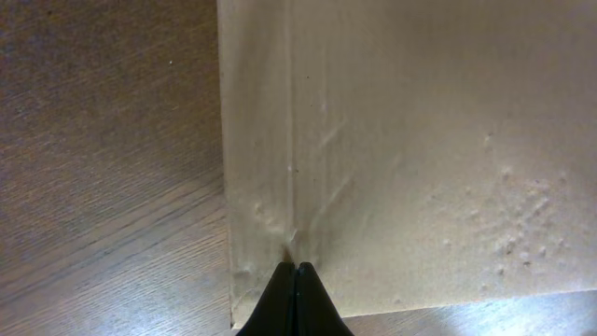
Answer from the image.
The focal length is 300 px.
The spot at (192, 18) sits 7.0 in from the camera.
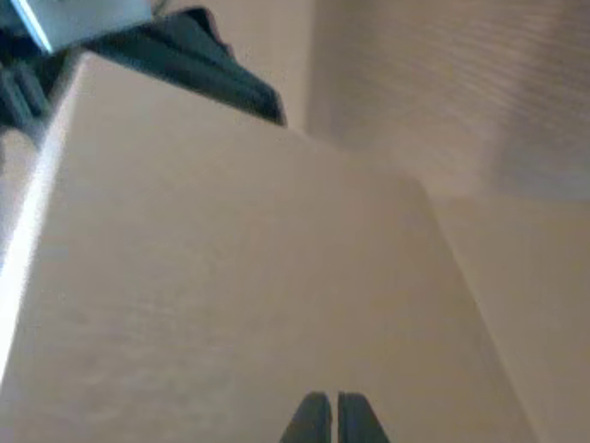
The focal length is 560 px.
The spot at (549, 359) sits 6.1 in from the camera.
